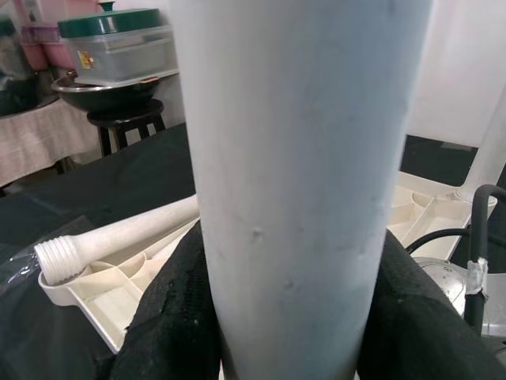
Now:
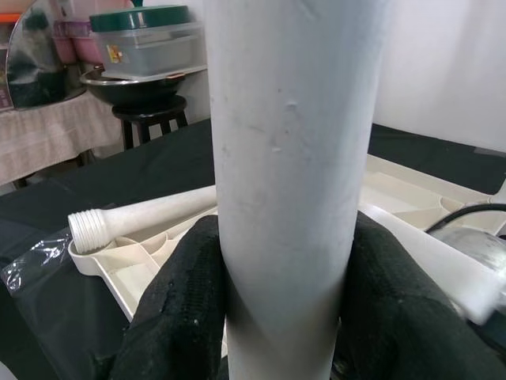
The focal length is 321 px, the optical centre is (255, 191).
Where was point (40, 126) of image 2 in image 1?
[13, 135]
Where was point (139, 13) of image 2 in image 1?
[109, 17]
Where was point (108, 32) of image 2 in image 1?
[78, 37]
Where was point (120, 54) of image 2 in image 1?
[92, 59]
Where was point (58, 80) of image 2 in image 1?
[30, 87]
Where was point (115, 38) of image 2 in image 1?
[86, 44]
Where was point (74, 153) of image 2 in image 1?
[51, 162]
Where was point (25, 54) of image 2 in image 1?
out of view
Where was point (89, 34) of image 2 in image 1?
[59, 40]
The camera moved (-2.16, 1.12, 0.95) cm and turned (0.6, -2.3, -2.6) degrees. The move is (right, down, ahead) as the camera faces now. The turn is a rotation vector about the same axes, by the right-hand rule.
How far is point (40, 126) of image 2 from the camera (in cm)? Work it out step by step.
Match in image 1: (13, 135)
Lens distortion: small
Corrected for the turn = (13, 135) rotated by (-0.6, 2.3, 2.6) degrees = (36, 130)
Disparity in x = 36 - 40 = -4 px, too small to triangulate
Depth ~ 95.9 cm
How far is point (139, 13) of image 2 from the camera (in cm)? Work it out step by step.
Match in image 1: (109, 17)
Lens distortion: small
Corrected for the turn = (109, 17) rotated by (-0.6, 2.3, 2.6) degrees = (133, 18)
Disparity in x = 133 - 139 = -6 px, too small to triangulate
Depth ~ 87.2 cm
